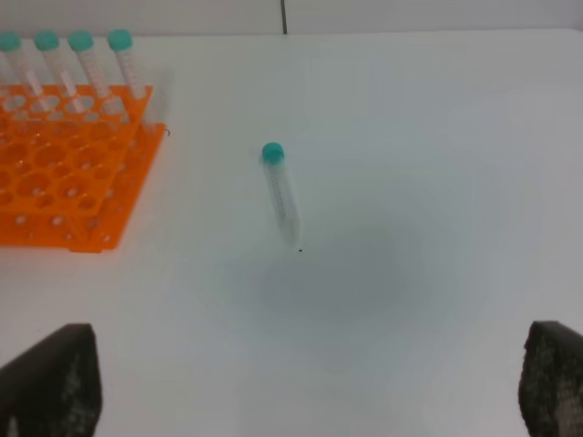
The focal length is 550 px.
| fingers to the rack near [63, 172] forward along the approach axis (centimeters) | 38.3 |
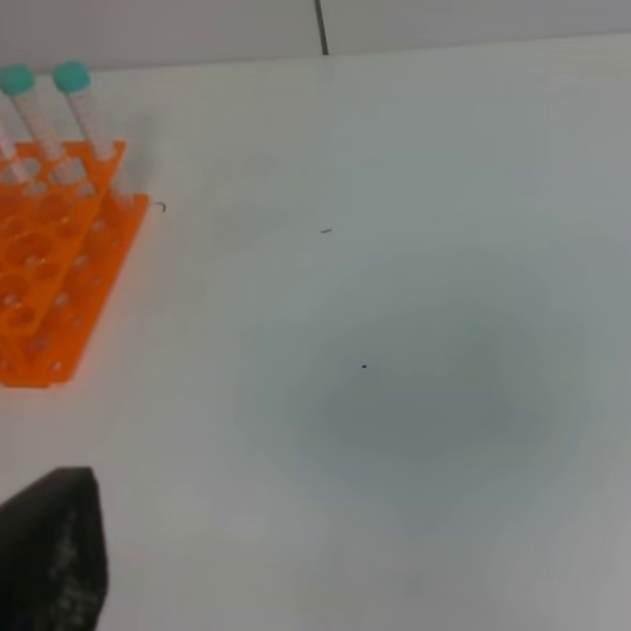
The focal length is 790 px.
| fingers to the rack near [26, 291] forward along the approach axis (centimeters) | 35.6 |
